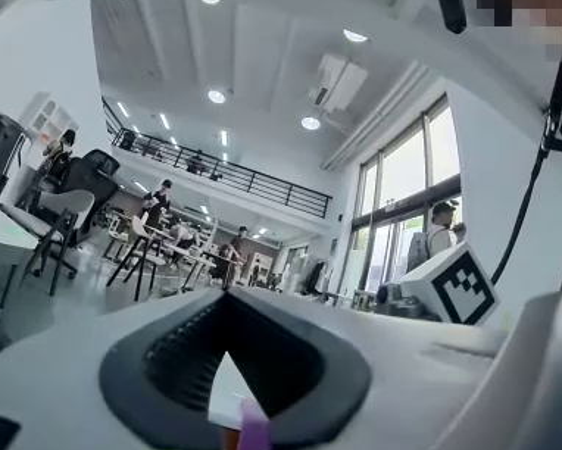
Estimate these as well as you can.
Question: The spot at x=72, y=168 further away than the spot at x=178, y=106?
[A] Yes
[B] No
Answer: B

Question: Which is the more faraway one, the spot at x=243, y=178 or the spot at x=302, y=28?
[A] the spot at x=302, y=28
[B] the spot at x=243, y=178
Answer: B

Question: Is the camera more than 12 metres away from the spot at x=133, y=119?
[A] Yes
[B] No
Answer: B

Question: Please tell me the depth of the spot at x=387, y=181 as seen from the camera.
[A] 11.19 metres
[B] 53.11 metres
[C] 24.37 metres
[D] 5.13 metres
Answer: D

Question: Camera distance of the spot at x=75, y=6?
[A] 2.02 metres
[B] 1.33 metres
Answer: B

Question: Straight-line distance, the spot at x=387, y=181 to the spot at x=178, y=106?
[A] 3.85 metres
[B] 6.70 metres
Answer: B

